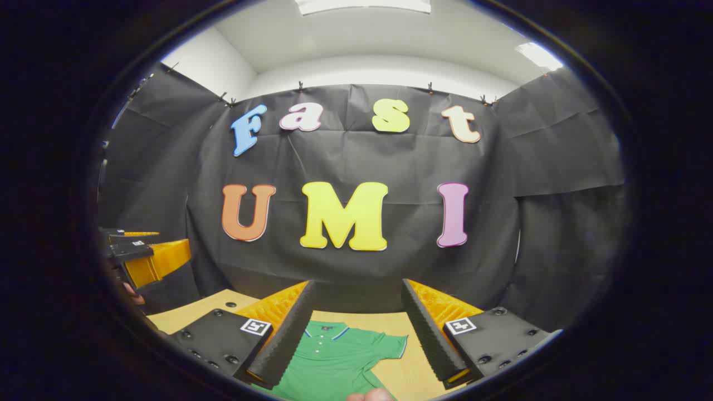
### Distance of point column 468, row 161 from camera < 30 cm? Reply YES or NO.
NO.

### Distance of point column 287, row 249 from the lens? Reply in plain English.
The camera is 69.1 cm from point column 287, row 249.

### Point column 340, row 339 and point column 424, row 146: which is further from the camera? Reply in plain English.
Point column 424, row 146 is further away.

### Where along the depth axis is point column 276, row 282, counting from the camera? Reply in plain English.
67.0 cm.

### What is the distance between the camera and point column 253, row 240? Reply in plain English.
It's about 69.4 cm away.

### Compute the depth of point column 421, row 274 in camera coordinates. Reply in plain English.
That's 67.1 cm.

